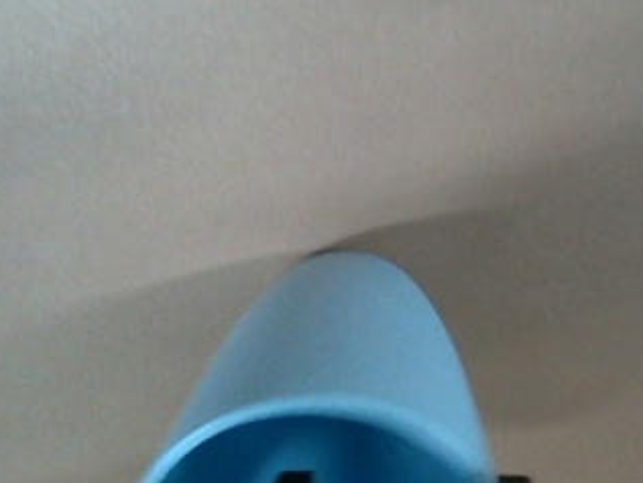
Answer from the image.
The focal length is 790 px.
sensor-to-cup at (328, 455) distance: 239 millimetres.
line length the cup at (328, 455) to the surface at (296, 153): 91 millimetres.
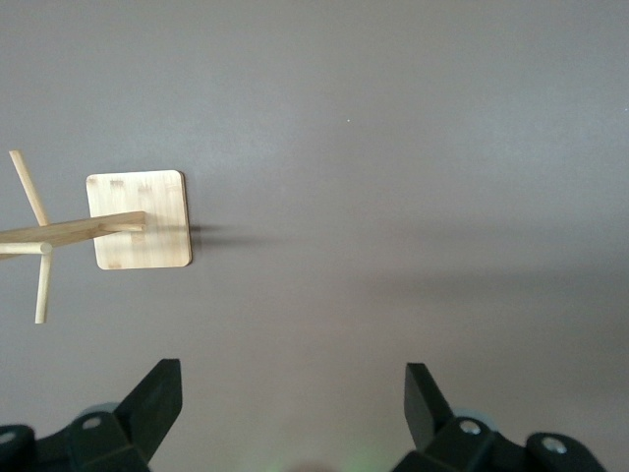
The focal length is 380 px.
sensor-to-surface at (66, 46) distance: 599 millimetres.
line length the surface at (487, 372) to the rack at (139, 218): 640 millimetres.
